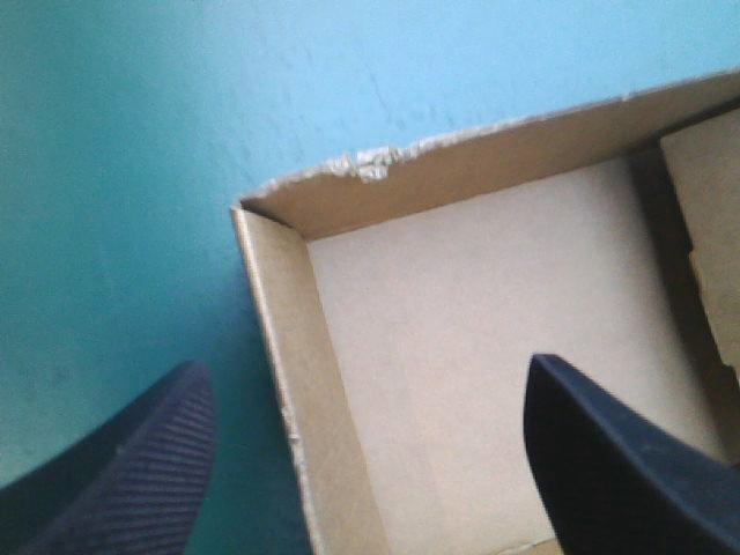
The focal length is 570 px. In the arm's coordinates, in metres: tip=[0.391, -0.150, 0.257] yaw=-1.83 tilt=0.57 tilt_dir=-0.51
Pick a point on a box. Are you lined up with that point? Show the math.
Box: at (412, 271)
Where the gripper would land: (326, 378)
Offset right in the image: about 0.047 m
Offset up in the image: about 0.050 m
Image right, in the arm's axes = (cos(yaw), sin(yaw)) = (cos(-1.83), sin(-1.83)) = (-0.256, -0.967)
Image up, in the arm's axes = (-sin(yaw), cos(yaw)) = (0.967, -0.256)
Move = offset right * image right + offset up * image up = 0.047 * (-0.256, -0.967) + 0.050 * (0.967, -0.256) = (0.036, -0.058) m
Target = tip + move = (0.391, -0.150) + (0.036, -0.058) = (0.427, -0.208) m
Distance to move = sqrt(0.036^2 + (-0.058)^2) = 0.068 m
Lined up (within 0.02 m)? 0.068 >= 0.02, so no
